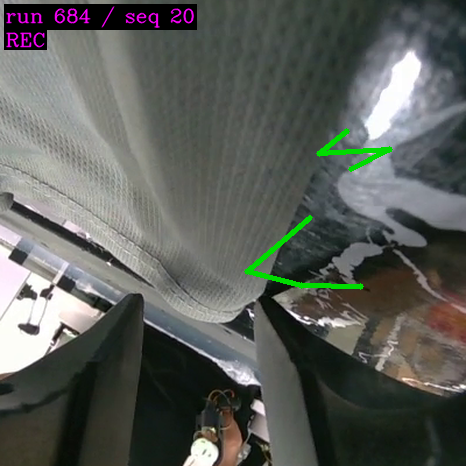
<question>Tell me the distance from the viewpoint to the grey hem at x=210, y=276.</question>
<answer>Approx. 11.6 cm</answer>
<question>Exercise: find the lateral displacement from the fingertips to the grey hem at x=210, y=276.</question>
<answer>0.4 cm right</answer>
